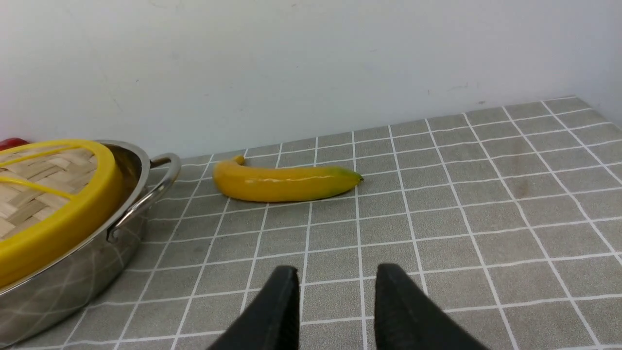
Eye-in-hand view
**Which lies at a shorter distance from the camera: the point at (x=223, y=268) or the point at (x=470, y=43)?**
Looks like the point at (x=223, y=268).

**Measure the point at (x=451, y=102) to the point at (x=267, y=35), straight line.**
About 0.214 m, straight-line.

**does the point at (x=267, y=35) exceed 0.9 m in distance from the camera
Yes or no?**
No

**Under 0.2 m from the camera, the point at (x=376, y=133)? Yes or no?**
No

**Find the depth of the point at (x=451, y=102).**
Its depth is about 0.490 m.

